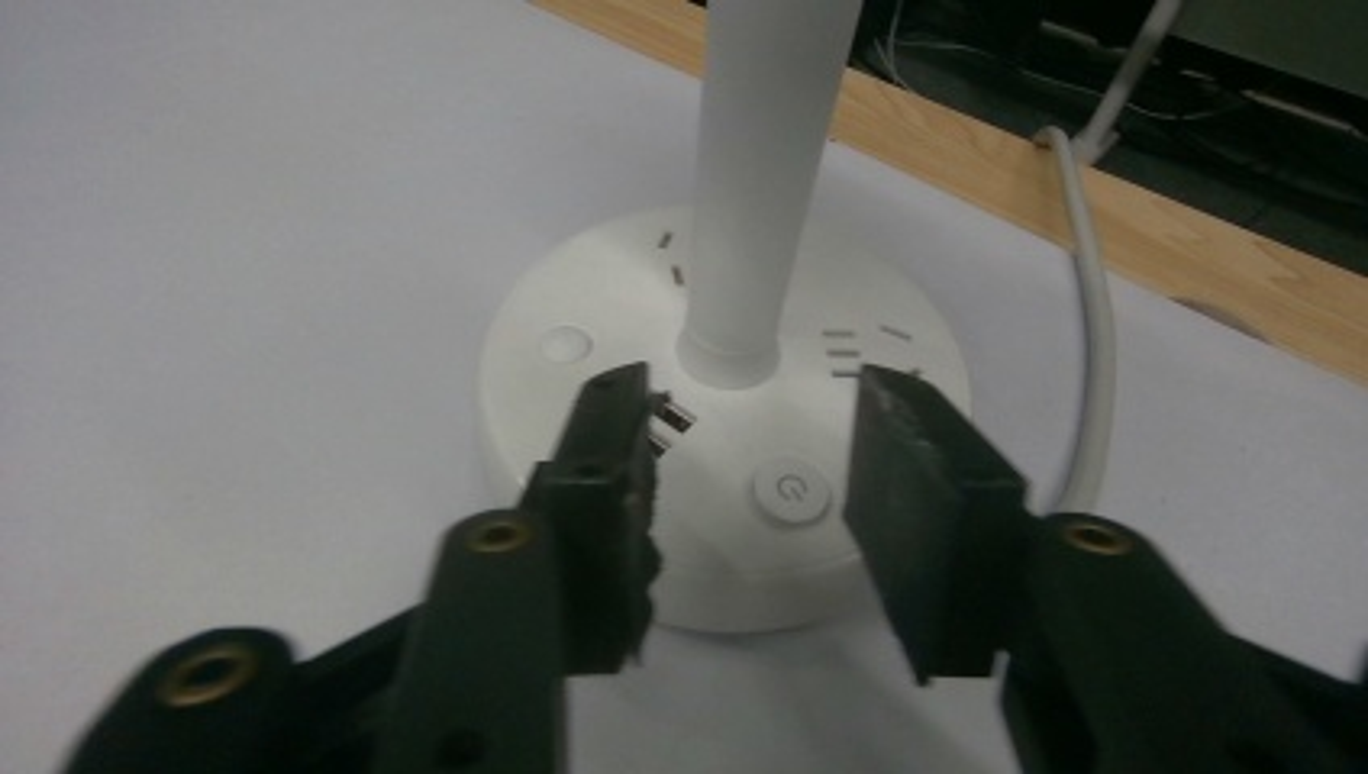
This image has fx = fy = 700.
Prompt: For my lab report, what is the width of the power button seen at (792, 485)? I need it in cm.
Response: 1.5

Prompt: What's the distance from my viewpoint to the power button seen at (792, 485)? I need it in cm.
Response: 14.3

